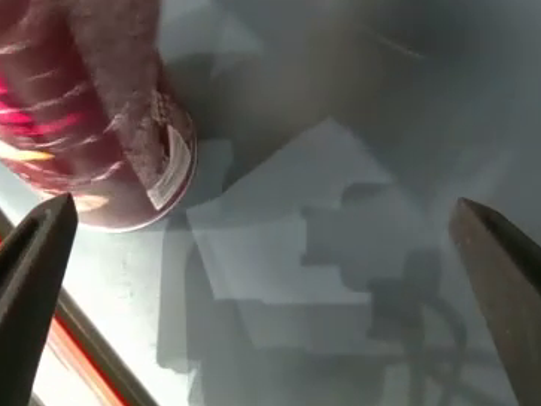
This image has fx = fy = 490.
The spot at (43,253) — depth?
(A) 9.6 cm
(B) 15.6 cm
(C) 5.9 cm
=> A
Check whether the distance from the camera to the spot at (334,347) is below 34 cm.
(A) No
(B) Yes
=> B
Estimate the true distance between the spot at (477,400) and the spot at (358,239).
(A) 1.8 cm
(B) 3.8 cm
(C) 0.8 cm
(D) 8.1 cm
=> D
